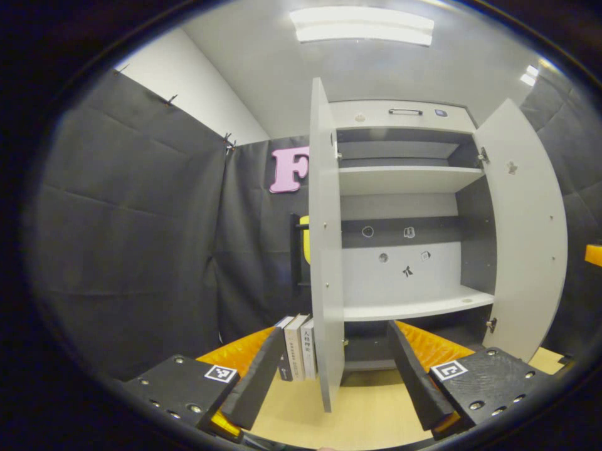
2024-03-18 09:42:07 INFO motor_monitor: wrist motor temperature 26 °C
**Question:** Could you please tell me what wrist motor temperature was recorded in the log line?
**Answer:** The recorded wrist motor temperature was 26 °C.

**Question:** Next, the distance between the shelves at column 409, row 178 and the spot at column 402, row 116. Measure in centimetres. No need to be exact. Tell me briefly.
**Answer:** The distance is about 26 cm.

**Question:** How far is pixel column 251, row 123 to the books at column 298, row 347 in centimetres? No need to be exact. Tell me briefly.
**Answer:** It comes to 278 cm.

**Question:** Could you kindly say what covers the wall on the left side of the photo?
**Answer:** Dark fabric sheeting

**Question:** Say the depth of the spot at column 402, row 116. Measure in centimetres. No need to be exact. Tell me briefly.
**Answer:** I'd estimate 53 cm.

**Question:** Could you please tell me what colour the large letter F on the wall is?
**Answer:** Pink or light purple

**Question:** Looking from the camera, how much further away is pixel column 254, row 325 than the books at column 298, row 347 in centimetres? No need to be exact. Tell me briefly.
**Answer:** By about 52 cm.

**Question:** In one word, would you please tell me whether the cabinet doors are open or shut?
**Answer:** Open

